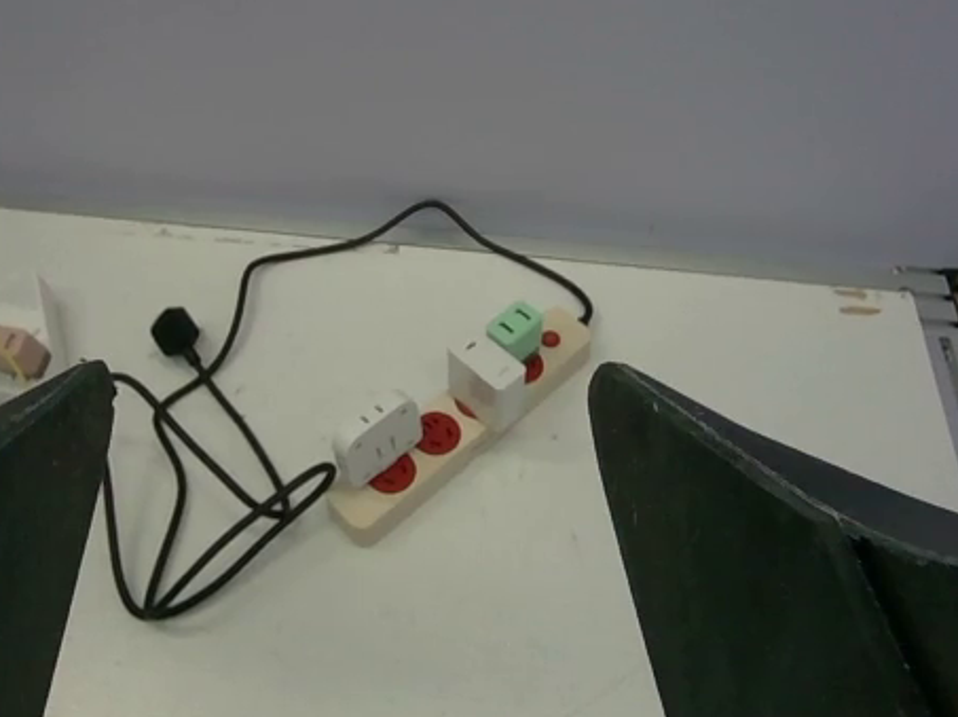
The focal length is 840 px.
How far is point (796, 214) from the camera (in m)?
0.703
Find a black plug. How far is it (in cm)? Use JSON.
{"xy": [174, 328], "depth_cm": 70.0}
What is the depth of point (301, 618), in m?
0.566
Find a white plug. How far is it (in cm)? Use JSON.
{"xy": [379, 434], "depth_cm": 56.5}
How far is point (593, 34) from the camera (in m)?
0.619
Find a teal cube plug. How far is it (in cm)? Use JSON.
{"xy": [517, 328], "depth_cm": 60.7}
